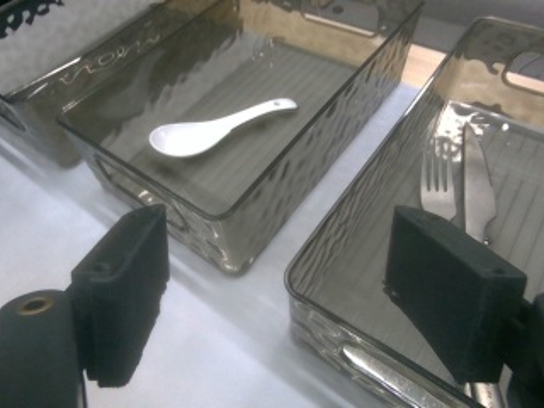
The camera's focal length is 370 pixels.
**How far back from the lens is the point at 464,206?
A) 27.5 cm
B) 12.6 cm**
A)

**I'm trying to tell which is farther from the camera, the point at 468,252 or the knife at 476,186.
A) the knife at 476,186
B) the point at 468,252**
A)

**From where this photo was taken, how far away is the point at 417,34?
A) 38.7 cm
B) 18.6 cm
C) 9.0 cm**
A)

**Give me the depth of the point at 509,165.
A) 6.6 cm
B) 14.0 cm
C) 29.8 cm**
C)

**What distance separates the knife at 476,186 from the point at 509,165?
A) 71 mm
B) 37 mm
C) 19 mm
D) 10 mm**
B)

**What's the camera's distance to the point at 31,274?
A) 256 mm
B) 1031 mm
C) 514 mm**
A)

